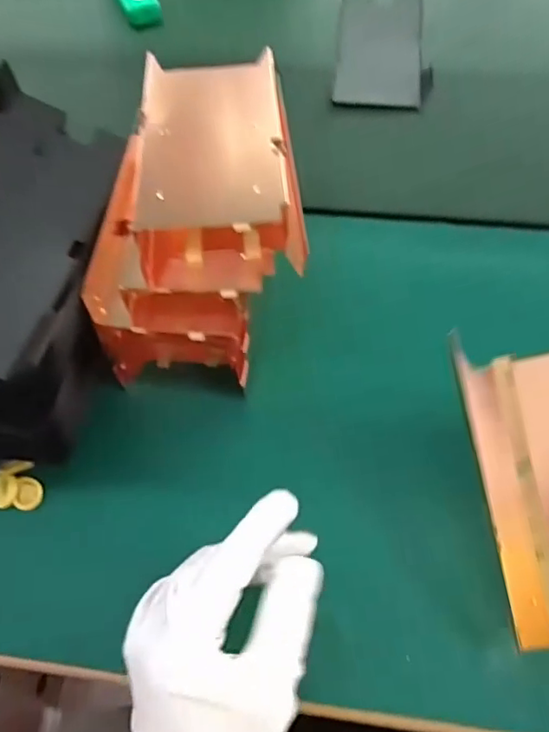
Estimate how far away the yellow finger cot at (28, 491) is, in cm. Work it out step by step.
Edge pixels: (27, 476), (27, 511)
Physical size ≈ 2.1 cm
Apparent size = 511 - 476 = 35 px
Focal length ≈ 560 px
Distance = focal length · physical size / apparent size = 560 · 2.1 / 35 = 33.6 cm
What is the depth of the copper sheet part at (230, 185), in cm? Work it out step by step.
Edge pixels: (219, 66), (219, 290)
Physical size ≈ 13.2 cm
Apparent size = 290 - 66 = 224 px
Distance = focal length · physical size / apparent size = 560 · 13.2 / 224 = 33.0 cm
